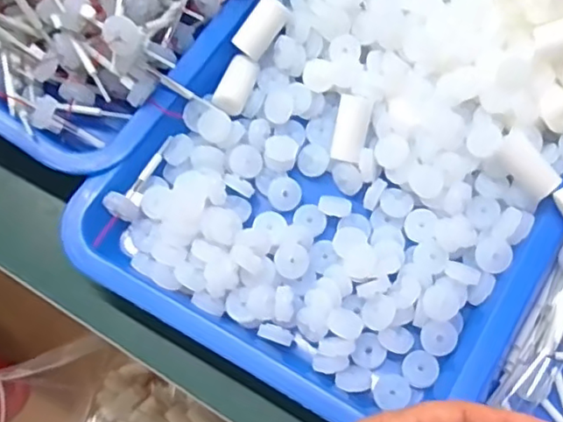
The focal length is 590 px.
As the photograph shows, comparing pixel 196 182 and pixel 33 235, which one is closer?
pixel 196 182

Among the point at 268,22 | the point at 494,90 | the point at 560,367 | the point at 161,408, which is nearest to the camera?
the point at 560,367

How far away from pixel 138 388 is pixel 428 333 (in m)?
0.448

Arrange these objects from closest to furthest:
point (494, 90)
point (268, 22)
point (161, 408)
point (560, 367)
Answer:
1. point (560, 367)
2. point (494, 90)
3. point (268, 22)
4. point (161, 408)

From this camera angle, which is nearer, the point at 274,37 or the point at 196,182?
the point at 196,182

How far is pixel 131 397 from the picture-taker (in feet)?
2.189

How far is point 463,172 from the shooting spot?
35.7cm

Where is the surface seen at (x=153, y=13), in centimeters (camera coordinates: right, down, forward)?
(-7.7, -12.1, 39.7)

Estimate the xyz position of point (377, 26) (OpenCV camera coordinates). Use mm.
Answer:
(66, -119, 400)

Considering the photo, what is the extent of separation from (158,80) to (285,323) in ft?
0.569

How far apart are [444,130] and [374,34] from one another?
8.5cm

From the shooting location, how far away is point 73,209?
0.369m

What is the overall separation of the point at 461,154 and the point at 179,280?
185 millimetres

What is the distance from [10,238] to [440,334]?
0.948 ft

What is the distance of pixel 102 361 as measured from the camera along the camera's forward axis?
0.639 meters

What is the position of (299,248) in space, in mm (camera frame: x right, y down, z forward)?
(13, 24, 356)

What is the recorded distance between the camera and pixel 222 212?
359 millimetres

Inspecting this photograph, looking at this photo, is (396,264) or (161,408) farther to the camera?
(161,408)

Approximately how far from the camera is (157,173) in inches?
15.43

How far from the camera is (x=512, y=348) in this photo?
315 mm

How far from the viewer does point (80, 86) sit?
1.320 feet

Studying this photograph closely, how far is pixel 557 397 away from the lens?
30.7 centimetres

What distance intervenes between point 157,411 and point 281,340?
0.360 metres
